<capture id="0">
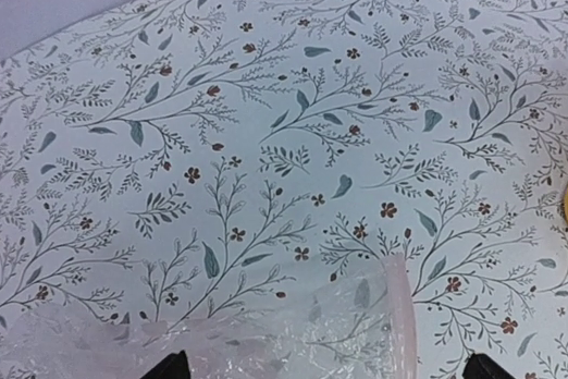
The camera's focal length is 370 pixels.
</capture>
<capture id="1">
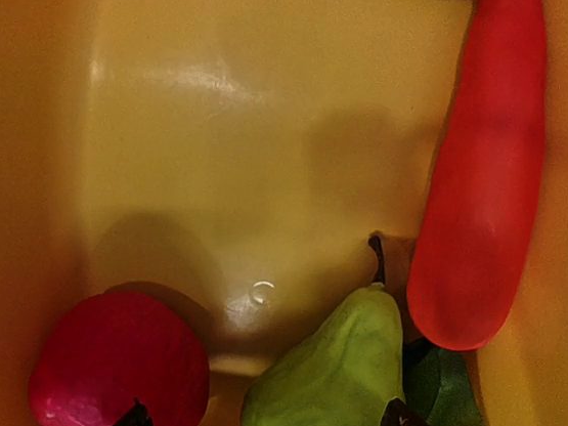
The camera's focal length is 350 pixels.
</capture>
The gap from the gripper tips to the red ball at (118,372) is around two inches.
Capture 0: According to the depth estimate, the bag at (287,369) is twelve inches from the camera.
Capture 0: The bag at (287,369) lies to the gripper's left.
